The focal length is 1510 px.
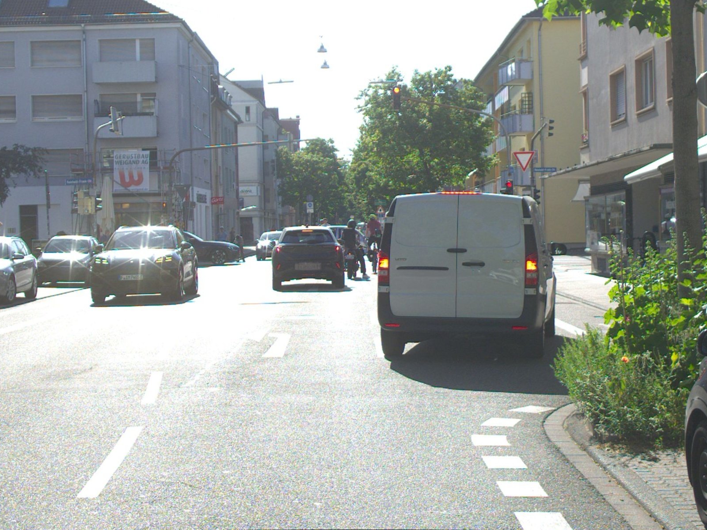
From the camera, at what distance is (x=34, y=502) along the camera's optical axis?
8.66 meters

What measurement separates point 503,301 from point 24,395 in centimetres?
518

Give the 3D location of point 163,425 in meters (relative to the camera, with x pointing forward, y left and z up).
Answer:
(11.87, 1.49, -1.25)

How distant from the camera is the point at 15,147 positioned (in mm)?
78918

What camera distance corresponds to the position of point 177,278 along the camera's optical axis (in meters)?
32.3

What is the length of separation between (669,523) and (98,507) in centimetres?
314

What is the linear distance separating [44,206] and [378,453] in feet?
232

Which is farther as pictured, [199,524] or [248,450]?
[248,450]

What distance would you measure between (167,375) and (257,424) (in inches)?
178

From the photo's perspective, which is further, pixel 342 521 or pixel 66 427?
pixel 66 427

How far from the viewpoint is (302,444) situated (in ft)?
35.6

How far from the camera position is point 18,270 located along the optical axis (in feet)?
108

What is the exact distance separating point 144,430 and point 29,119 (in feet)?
229

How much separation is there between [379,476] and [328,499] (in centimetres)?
85

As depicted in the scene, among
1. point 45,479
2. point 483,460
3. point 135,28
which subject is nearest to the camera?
point 45,479

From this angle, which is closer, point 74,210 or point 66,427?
point 66,427

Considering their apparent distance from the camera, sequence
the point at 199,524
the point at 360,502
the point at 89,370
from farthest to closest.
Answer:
the point at 89,370
the point at 360,502
the point at 199,524

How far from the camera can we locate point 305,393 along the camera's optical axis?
46.8ft

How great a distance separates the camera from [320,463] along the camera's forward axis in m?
10.1

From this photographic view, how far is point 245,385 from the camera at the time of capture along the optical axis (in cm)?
1499

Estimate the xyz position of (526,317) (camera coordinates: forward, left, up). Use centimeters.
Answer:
(1633, -186, -56)

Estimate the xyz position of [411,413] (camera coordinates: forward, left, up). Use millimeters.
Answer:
(12642, -486, -1229)

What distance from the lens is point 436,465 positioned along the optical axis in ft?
32.6
